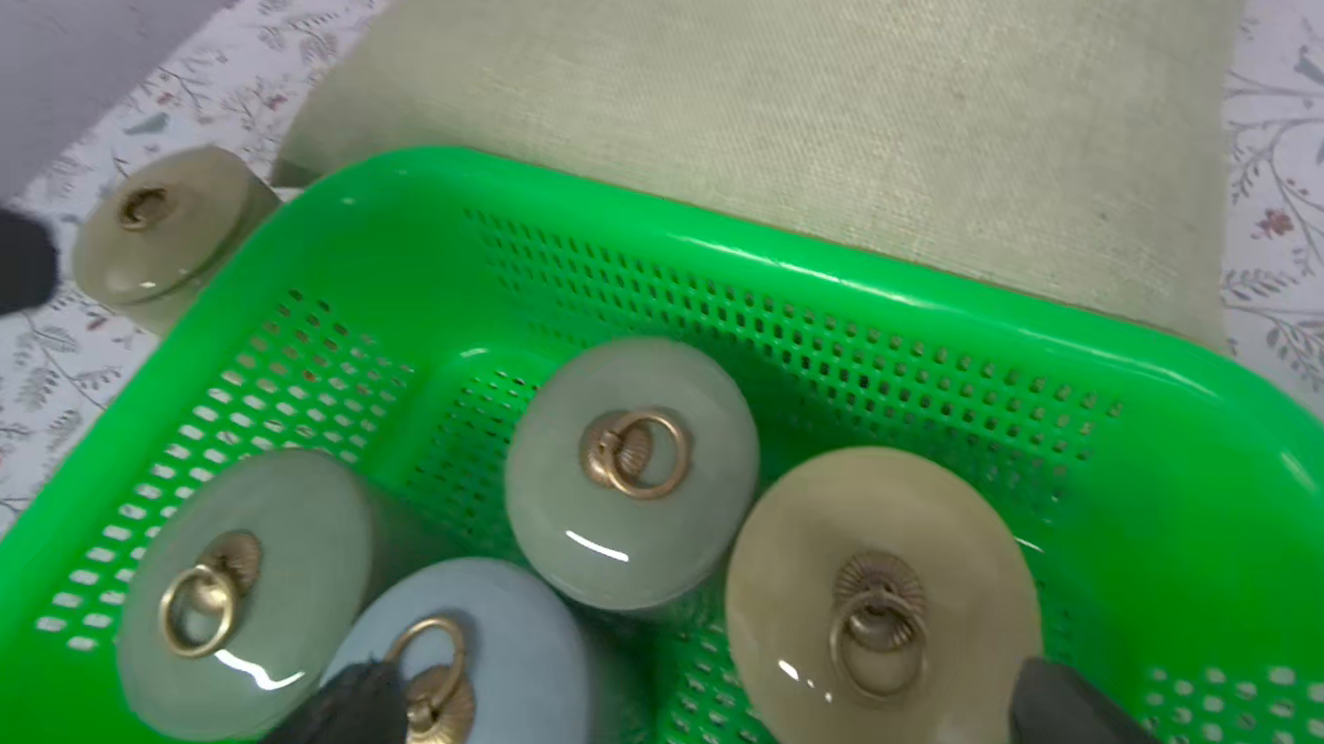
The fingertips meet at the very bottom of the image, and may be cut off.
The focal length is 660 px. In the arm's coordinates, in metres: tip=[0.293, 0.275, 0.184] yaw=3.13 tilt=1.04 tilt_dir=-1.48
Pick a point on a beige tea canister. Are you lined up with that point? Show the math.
Beige tea canister: pixel (886, 621)
Going straight down, the gripper lands at: (765, 737)
Offset right in the picture ≈ 0.031 m
Offset up in the picture ≈ 0.022 m
Picture right, in the arm's axes = (cos(yaw), sin(yaw)) = (cos(3.13), sin(3.13)) = (-1.000, 0.012)
Picture up, in the arm's axes = (-sin(yaw), cos(yaw)) = (-0.012, -1.000)
Move = offset right × picture right + offset up × picture up = 0.031 × (-1.000, 0.012) + 0.022 × (-0.012, -1.000) = (-0.031, -0.022) m
Goal = tip + move = (0.293, 0.275) + (-0.031, -0.022) = (0.262, 0.253) m
Distance to move = √((-0.031)² + (-0.022)²) = 0.038 m
Lined up (within 0.02 m)? 0.038 ≥ 0.02, so no
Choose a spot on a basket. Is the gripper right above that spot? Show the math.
Basket: pixel (1305, 448)
Going straight down, the gripper lands at: (765, 737)
Offset right in the picture ≈ 0.142 m
Offset up in the picture ≈ 0.061 m
Picture right, in the arm's axes = (cos(yaw), sin(yaw)) = (cos(3.13), sin(3.13)) = (-1.000, 0.012)
Picture up, in the arm's axes = (-sin(yaw), cos(yaw)) = (-0.012, -1.000)
Move = offset right × picture right + offset up × picture up = 0.142 × (-1.000, 0.012) + 0.061 × (-0.012, -1.000) = (-0.143, -0.059) m
Goal = tip + move = (0.293, 0.275) + (-0.143, -0.059) = (0.150, 0.216) m
Distance to move = √((-0.143)² + (-0.059)²) = 0.155 m
Lined up (within 0.02 m)? 0.155 ≥ 0.02, so no
